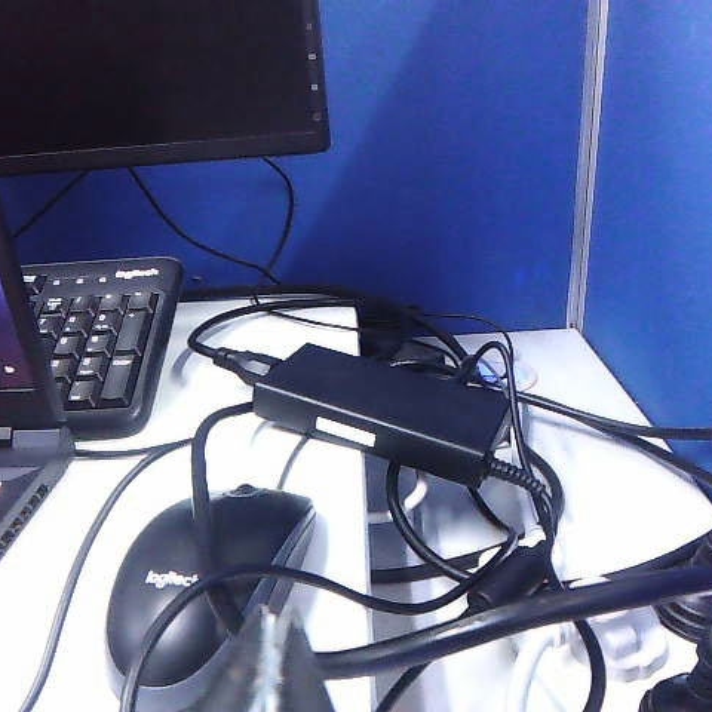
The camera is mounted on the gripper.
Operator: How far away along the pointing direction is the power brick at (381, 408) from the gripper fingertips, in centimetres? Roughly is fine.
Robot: 22 centimetres or so.
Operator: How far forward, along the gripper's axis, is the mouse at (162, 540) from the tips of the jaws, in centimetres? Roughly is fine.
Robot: The mouse at (162, 540) is 11 centimetres ahead.
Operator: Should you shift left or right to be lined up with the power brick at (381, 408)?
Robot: Looks like right.
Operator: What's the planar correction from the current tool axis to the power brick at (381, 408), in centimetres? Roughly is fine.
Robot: Go 3 centimetres right and 13 centimetres down.
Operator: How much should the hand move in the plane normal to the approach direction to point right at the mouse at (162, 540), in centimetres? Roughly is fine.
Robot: Move the gripper 6 centimetres left and 10 centimetres down.
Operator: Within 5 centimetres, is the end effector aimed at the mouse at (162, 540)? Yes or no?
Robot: no
